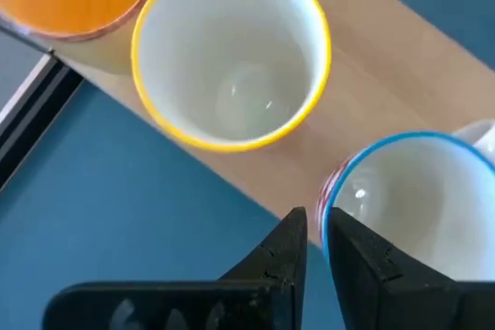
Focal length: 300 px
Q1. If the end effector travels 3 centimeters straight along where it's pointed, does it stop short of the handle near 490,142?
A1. yes

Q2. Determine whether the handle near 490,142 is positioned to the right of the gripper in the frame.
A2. yes

